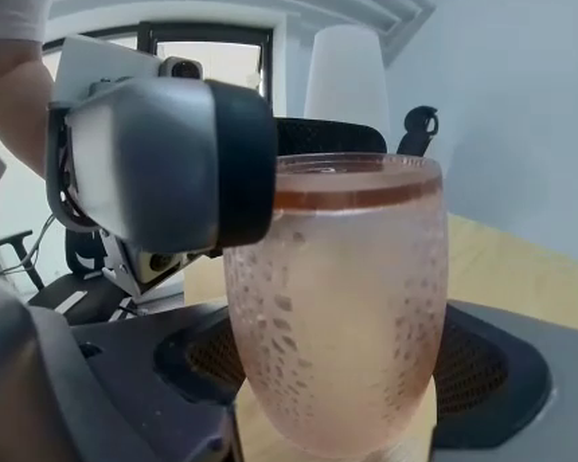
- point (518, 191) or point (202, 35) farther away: point (202, 35)
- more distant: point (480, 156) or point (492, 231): point (480, 156)
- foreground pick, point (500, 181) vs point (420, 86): point (500, 181)
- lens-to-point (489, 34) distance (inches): 19.1
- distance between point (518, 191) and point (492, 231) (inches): 39.6
